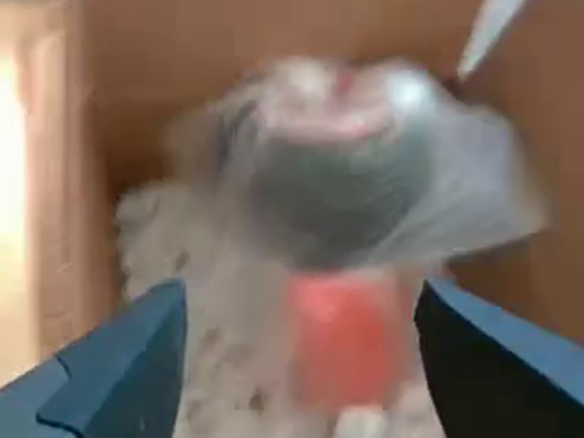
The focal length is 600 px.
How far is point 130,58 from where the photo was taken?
331 millimetres

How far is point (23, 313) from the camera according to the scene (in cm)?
41.7

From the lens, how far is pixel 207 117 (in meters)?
0.38

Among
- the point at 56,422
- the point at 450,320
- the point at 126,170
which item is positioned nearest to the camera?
the point at 56,422

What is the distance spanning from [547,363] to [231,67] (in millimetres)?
303

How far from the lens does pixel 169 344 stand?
89mm

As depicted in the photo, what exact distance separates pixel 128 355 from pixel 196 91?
30.8 cm

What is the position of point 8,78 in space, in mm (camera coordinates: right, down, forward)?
(-240, -119, 491)

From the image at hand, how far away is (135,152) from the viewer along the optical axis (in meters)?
0.40

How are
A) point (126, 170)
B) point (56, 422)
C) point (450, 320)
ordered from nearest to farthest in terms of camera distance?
point (56, 422)
point (450, 320)
point (126, 170)

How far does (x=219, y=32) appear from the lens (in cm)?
32.8

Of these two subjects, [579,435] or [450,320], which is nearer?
[579,435]

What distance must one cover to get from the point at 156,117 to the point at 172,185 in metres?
0.06

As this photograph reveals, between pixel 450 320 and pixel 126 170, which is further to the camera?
pixel 126 170

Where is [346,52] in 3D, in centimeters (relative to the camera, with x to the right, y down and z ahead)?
(3.2, -9.9, 35.7)

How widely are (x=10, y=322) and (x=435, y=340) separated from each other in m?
0.39

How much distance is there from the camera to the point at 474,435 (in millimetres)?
88

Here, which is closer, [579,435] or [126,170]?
[579,435]

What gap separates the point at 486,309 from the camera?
94 mm

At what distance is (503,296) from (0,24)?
1.533 feet

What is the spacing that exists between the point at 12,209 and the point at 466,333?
0.43 metres

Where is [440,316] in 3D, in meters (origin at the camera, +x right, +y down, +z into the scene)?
(0.024, 0.016, 0.100)

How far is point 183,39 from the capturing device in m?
0.33
